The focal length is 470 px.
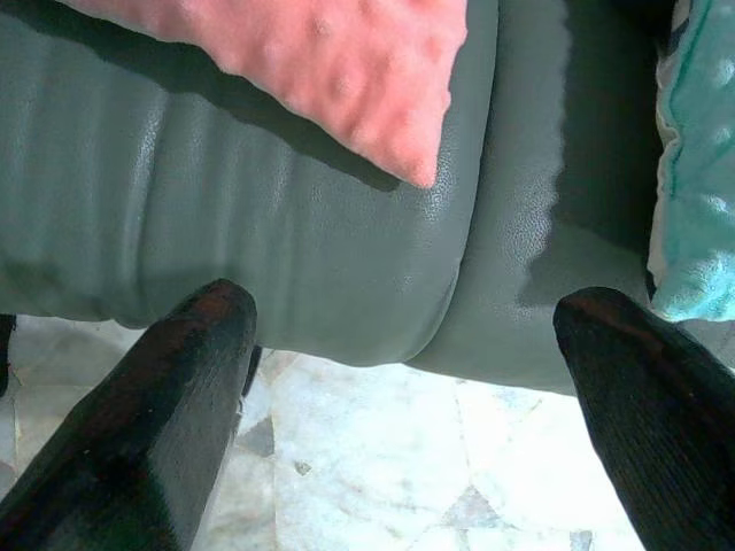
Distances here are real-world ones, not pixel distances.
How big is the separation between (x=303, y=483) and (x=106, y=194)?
58.9cm

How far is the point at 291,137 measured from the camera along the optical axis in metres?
0.20

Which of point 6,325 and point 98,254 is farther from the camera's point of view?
point 6,325

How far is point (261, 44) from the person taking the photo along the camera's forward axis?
6.07 inches

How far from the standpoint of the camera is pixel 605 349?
82 mm

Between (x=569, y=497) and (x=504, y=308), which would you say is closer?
(x=504, y=308)

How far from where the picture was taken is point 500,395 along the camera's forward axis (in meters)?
0.71

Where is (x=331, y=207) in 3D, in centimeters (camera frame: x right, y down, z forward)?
(-1.7, -2.9, 20.3)

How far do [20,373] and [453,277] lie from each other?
2.039ft

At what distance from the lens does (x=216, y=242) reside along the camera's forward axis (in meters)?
0.19

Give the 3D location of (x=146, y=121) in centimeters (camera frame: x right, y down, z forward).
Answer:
(-8.8, -6.0, 18.2)

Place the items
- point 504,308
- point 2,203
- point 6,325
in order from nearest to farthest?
point 2,203, point 504,308, point 6,325

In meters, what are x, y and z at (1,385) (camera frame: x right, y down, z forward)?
(-0.463, 0.138, 0.585)

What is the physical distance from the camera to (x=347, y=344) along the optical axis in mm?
232

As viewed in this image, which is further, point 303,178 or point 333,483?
point 333,483

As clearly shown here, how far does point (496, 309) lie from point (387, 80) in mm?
125

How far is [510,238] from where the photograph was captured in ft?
0.76

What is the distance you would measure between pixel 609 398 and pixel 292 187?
150 millimetres

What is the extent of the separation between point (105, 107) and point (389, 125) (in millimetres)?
109

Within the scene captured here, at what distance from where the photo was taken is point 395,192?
0.21m

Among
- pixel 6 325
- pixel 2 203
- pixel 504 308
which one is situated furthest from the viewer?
pixel 6 325

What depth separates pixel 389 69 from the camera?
16.3cm
